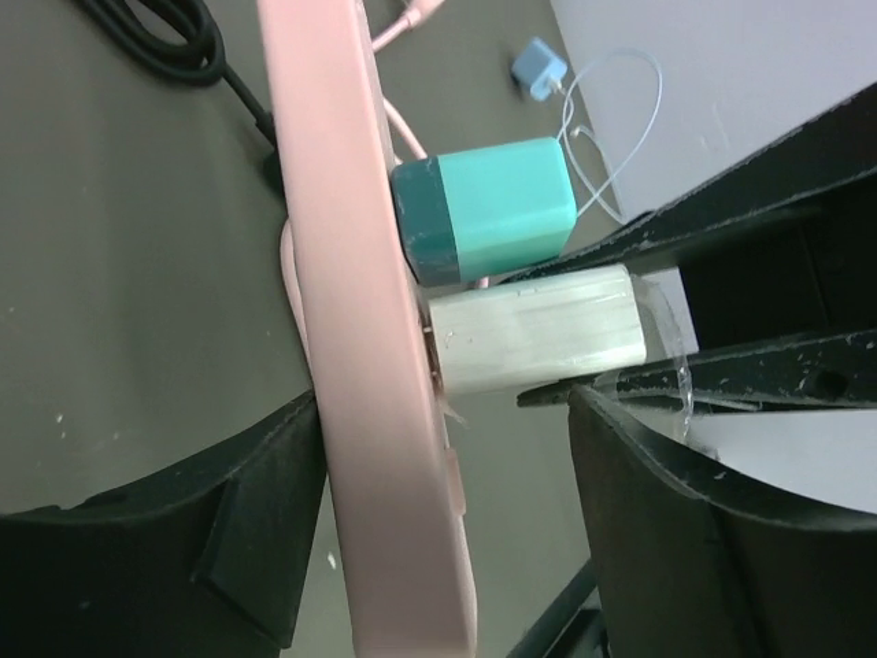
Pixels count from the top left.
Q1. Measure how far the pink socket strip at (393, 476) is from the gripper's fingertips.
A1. About 3.2 centimeters

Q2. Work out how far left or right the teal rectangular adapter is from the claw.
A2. Right: 1.0 centimeters

